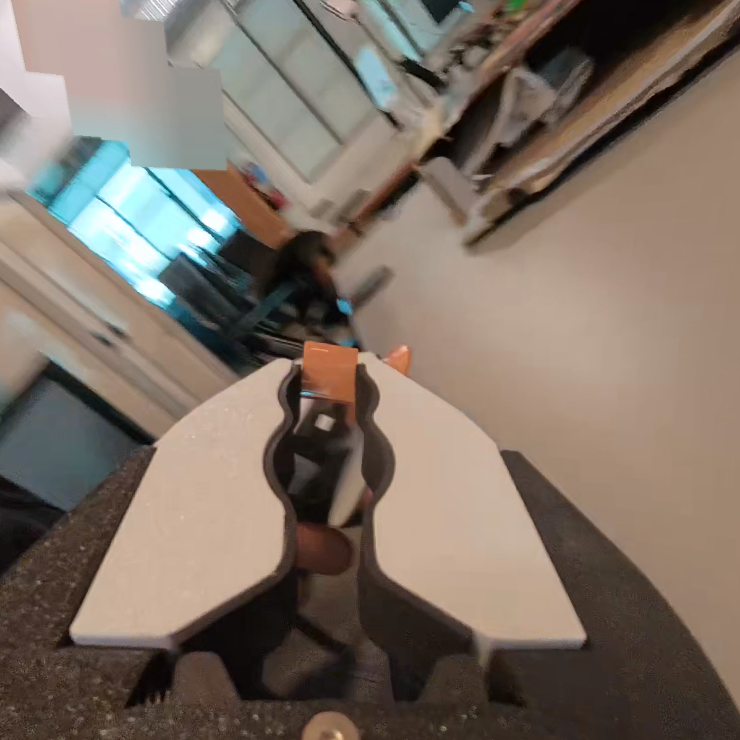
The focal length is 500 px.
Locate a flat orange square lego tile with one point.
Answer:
(329, 377)

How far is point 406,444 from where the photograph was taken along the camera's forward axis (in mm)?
96

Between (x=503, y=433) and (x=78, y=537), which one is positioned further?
(x=503, y=433)

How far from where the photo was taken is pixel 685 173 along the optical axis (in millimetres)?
288

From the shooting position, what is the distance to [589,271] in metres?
0.286

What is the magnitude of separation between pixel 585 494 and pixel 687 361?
0.208ft

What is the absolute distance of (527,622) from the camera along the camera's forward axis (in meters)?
0.065

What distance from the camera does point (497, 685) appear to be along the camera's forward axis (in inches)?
2.41

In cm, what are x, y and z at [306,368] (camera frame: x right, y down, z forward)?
(-1.9, 0.1, 14.3)

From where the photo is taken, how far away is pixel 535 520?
81 millimetres

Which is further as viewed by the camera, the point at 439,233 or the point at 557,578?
the point at 439,233

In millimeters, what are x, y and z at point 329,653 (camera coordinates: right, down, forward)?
(-16, 105, 174)

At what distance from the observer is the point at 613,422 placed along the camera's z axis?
0.645ft

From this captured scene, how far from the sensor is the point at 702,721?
5.7 cm

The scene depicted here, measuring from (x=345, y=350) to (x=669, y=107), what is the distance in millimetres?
337

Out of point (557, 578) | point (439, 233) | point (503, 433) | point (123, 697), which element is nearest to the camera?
point (123, 697)

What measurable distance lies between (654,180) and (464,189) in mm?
177

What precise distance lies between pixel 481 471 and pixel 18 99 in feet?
16.235
